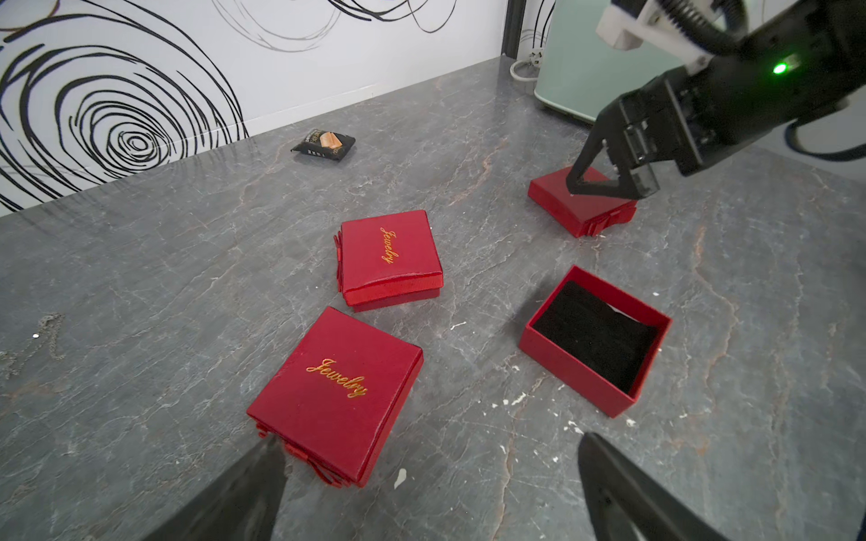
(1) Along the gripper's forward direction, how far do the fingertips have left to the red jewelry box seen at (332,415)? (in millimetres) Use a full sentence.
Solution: The forward distance from the fingertips along the tool axis to the red jewelry box seen at (332,415) is 69 mm.
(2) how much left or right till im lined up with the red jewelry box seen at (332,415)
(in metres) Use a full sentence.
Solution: Measured sideways from the fingers, the position of the red jewelry box seen at (332,415) is 0.06 m to the left.
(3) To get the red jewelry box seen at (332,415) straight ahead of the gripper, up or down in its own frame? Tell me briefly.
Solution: It's down.
